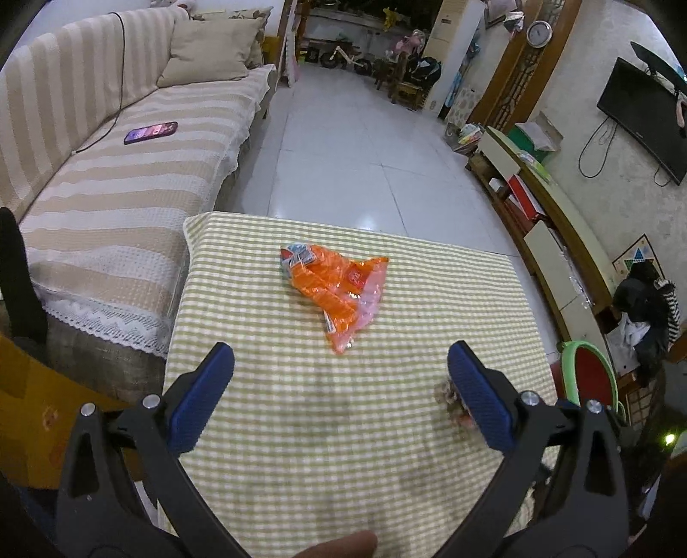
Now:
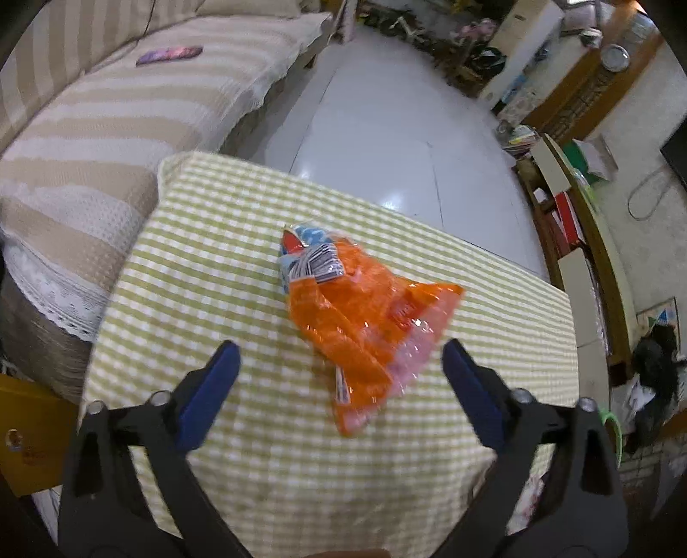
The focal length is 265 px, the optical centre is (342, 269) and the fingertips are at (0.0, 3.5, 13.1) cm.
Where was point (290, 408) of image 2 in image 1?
[303, 343]
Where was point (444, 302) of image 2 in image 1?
[379, 268]
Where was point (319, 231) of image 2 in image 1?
[300, 245]
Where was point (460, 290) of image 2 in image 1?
[387, 260]
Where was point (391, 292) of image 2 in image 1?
[342, 264]
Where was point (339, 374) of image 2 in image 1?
[326, 316]
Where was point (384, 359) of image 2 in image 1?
[349, 303]
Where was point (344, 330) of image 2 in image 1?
[322, 286]
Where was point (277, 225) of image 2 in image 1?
[275, 248]
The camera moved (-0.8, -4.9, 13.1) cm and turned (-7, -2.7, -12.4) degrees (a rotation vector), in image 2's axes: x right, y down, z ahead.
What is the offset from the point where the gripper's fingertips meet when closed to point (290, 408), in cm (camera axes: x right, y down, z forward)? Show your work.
Match in image 1: (303, 343)
Lens distortion: too large to triangulate
Estimated depth ~ 14.1 cm
Right of the camera ~ -3.1 cm
Down from the camera ~ 8.4 cm
From the fingertips = (right, down, depth) - fingertips = (-3.1, 8.4, 14.1) - (0.0, 3.5, 13.1) = (-3.1, 4.9, 1.0) cm
Is that point where the fingertips would close? no
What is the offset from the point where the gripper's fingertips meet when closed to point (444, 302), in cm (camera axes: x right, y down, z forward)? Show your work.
Match in image 1: (379, 268)
Lens distortion: small
Corrected for the turn = (379, 268) rotated by (7, 2.7, 12.4) degrees = (395, 245)
Disparity in y = 245 - 302 = -57 px
Pixels from centre = 245 - 269 = -24 px
Depth = (focal length * move down - pixels from centre * move ahead) / disparity = (265 * (-4.9) - (-24) * 13.1) / (-57) = (-1298.5 - (-314.4)) / (-57) = -984.1 / (-57) = 17.3 cm
Right of the camera ~ 7.0 cm
Down from the camera ~ 2.3 cm
From the fingertips = (right, down, depth) - fingertips = (7.0, 2.3, 17.3) - (0.0, 3.5, 13.1) = (7.0, -1.2, 4.2) cm
Is that point where the fingertips would close? no
